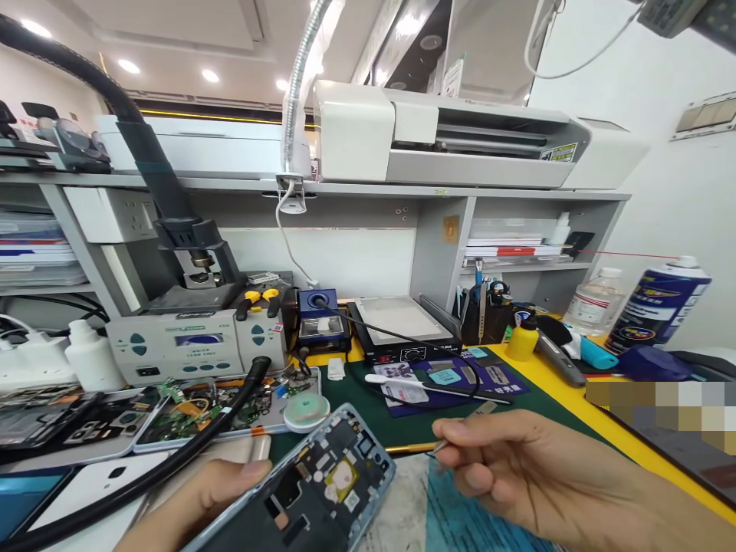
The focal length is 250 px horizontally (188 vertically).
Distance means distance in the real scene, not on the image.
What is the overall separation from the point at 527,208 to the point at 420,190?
1.118 ft

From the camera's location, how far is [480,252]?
43.2 cm

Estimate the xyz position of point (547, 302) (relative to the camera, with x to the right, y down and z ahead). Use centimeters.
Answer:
(45.2, 8.9, 61.9)

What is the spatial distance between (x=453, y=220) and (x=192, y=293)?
1.400ft

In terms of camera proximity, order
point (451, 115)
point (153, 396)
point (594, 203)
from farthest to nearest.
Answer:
point (594, 203) > point (451, 115) > point (153, 396)

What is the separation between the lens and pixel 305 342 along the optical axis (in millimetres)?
400

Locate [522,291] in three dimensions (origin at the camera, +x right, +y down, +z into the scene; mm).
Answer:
(401, 54, 637)

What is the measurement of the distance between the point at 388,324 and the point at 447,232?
0.793 ft

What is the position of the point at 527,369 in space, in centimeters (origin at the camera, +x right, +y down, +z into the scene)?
(24.7, 19.3, 38.0)

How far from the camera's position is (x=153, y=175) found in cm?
26.2

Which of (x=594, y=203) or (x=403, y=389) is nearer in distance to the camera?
(x=403, y=389)

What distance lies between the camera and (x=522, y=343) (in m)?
0.397

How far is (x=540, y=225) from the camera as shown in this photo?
0.450 metres

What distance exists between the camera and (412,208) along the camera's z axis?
0.546 meters

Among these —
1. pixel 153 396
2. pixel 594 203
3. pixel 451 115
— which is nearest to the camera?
pixel 153 396

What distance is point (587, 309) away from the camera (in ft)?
1.555

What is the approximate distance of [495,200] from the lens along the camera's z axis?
56.5cm

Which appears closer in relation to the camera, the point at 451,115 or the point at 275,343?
the point at 275,343

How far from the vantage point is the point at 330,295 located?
458 mm

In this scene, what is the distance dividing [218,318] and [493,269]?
17.69 inches

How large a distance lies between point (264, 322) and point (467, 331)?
33.6 cm

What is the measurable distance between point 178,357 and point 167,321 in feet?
0.211

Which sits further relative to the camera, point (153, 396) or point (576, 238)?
point (576, 238)
